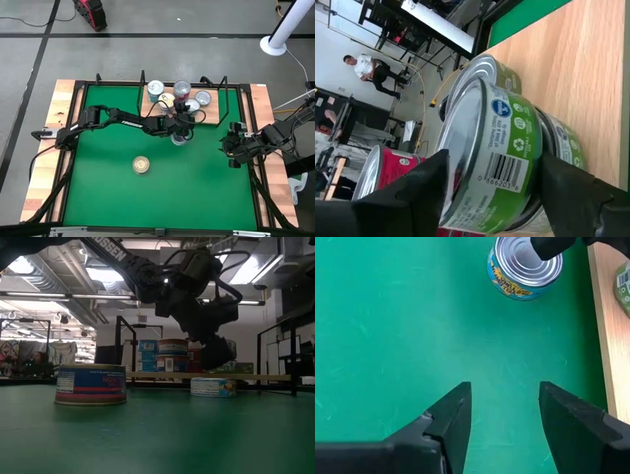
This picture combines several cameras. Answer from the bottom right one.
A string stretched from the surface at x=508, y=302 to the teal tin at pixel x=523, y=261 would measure 1.9 in.
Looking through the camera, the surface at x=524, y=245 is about 10.5 in away.
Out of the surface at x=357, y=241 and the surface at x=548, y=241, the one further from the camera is the surface at x=357, y=241.
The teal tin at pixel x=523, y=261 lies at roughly 10.3 in from the camera.
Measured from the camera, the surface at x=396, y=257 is 10.6 in away.
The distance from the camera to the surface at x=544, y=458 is 10.0 in.
